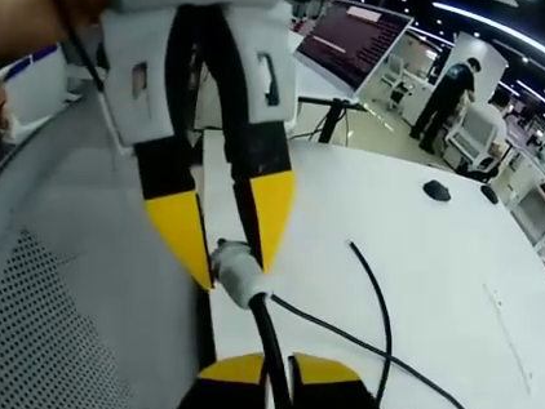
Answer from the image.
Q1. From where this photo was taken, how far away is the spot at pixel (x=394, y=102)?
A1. roughly 411 cm

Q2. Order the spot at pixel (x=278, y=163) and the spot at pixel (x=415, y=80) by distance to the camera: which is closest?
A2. the spot at pixel (x=278, y=163)

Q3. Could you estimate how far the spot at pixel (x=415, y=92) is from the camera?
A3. roughly 366 cm

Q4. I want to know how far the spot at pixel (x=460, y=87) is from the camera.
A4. roughly 254 cm

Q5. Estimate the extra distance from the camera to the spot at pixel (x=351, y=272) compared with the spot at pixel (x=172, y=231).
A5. roughly 28 cm

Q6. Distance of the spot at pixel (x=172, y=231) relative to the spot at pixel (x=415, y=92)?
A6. roughly 461 cm

